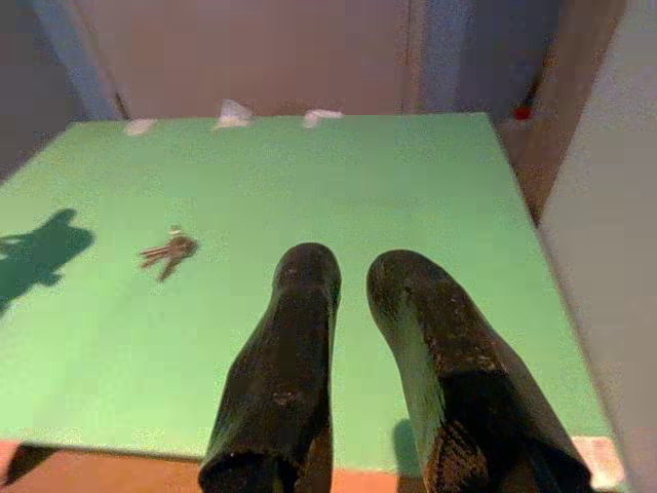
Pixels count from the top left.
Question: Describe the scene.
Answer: A flat green surface is seen from above, with two dark gripper fingers reaching in from the bottom. A small bunch of keys lies to the left of the fingers, near a shadow. Pale pieces of something like tape or paper sit along the far edge, and a plain pale surface is on the right.

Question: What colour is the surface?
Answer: Bright green

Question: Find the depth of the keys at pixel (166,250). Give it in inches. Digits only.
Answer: 14.5

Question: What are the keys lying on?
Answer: The keys are lying on the green board.

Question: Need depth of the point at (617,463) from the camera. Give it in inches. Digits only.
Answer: 9.0

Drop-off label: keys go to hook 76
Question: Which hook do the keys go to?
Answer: Hook 76

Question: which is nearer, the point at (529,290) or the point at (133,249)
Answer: point at (529,290)

